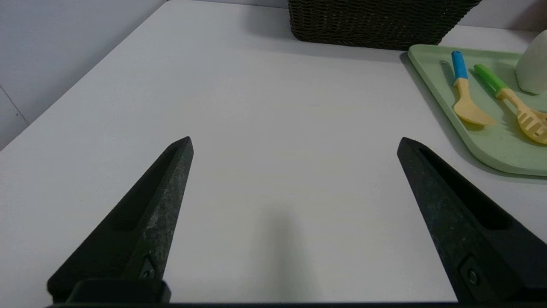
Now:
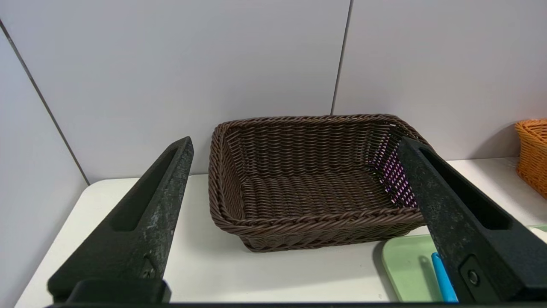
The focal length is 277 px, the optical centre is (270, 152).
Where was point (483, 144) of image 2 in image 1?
[528, 12]
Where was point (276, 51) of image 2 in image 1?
out of view
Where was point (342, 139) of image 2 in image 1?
out of view
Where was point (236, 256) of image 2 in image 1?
[286, 40]
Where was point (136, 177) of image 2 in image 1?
[205, 0]
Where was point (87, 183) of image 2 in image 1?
[165, 0]
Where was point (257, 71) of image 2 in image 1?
out of view
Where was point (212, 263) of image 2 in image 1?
[267, 40]
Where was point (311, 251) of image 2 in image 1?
[348, 46]
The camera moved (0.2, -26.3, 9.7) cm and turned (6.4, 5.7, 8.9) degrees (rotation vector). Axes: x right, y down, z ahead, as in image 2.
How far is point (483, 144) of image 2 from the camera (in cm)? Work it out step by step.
Same point in image 1: (528, 12)
Lens distortion: small
Corrected for the turn = (528, 12) rotated by (-6.4, -5.7, -8.9) degrees = (451, 27)
Parallax in y = 27 − 144 = -117 px
Pixels from centre = 27 − 152 = -125 px
Depth = (focal length × move down − pixels from centre × move ahead) ÷ parallax = (277 × (-26.3) − (-125) × 9.7) ÷ (-117) = (-7285.1 − (-1212.5)) ÷ (-117) = -6072.6 ÷ (-117) = 51.9 cm
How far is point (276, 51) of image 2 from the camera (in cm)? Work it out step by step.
Same point in image 1: out of view, so can't triangulate
Depth by eye ≈ 37.0 cm
